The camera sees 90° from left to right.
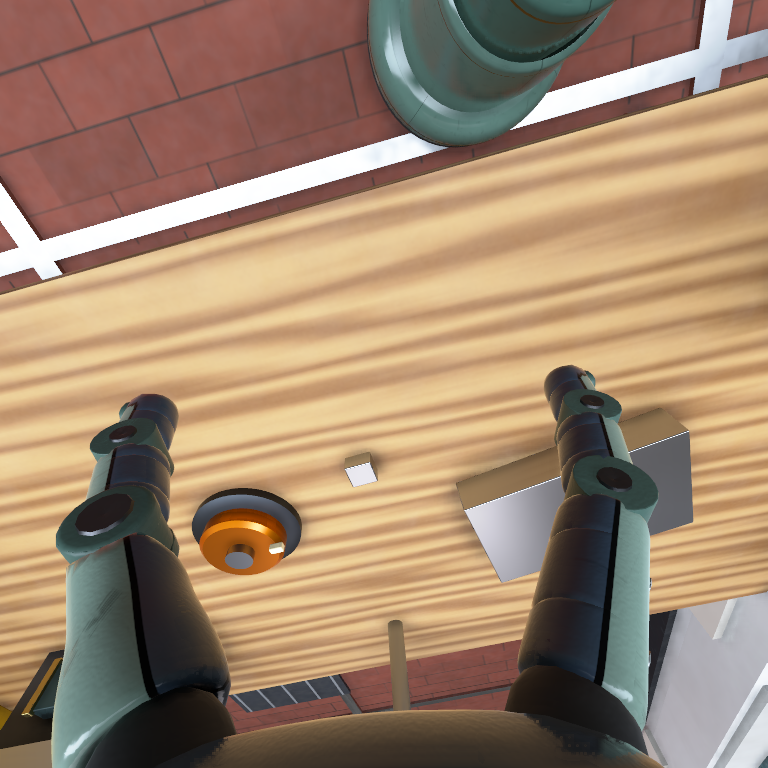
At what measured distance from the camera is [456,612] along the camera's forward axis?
2.289ft

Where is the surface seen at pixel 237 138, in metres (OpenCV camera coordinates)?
(-0.408, -0.684, 1.058)

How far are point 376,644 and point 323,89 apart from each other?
1331mm

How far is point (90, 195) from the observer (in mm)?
1106

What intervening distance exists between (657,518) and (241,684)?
2.764 ft

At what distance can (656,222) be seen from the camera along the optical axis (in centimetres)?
37.0

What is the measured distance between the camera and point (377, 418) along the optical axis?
0.467 metres

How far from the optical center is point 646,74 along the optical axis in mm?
1027

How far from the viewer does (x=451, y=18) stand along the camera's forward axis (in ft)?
1.945

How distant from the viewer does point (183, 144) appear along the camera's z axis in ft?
3.470

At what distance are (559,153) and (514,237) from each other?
0.075 metres

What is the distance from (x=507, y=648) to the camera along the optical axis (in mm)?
2610

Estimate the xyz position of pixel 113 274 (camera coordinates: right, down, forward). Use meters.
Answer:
(-0.259, -0.105, 0.363)

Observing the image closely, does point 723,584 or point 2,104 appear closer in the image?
point 723,584

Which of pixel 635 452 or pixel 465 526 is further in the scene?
pixel 465 526

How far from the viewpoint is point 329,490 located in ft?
1.717

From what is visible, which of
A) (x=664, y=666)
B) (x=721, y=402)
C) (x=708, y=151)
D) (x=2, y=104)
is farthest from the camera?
(x=664, y=666)

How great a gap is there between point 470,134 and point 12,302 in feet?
3.208

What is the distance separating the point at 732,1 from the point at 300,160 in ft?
3.862

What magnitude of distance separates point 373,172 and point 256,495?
0.997 meters

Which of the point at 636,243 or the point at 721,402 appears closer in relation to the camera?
the point at 636,243

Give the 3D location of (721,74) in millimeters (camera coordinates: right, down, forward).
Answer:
(935, -857, 1052)

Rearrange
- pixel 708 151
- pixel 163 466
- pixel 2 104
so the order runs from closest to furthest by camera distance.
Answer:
pixel 163 466
pixel 708 151
pixel 2 104
